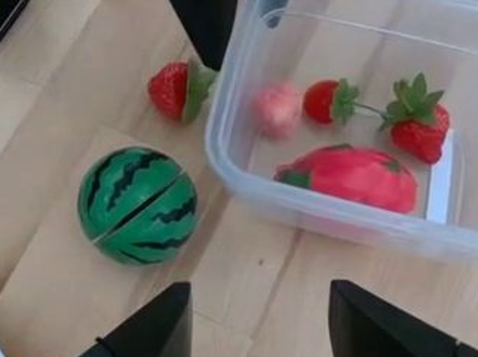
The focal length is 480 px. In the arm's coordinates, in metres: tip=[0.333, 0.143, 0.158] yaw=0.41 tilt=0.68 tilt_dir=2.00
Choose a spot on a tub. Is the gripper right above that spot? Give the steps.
Tub: at (411, 105)
Going straight down, the gripper lands at: (236, 344)
Offset right in the image: about 0.100 m
Offset up in the image: about 0.129 m
Image right, in the arm's axes = (cos(yaw), sin(yaw)) = (cos(0.41), sin(0.41)) = (0.917, 0.399)
Image up, in the arm's axes = (-sin(yaw), cos(yaw)) = (-0.399, 0.917)
Move = offset right * image right + offset up * image up = 0.100 * (0.917, 0.399) + 0.129 * (-0.399, 0.917) = (0.040, 0.158) m
New position = tip + move = (0.333, 0.143) + (0.040, 0.158) = (0.373, 0.301) m
Distance to move = sqrt(0.040^2 + 0.158^2) = 0.163 m
Lined up (within 0.02 m)? 0.163 >= 0.02, so no
